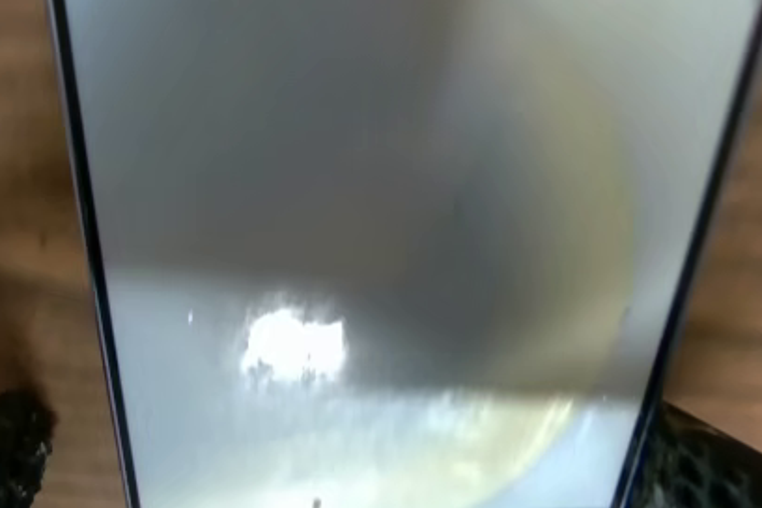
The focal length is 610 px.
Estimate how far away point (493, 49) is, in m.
0.068
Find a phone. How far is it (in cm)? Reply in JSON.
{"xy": [411, 68], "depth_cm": 6.9}
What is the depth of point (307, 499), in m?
0.098
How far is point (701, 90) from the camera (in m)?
0.071
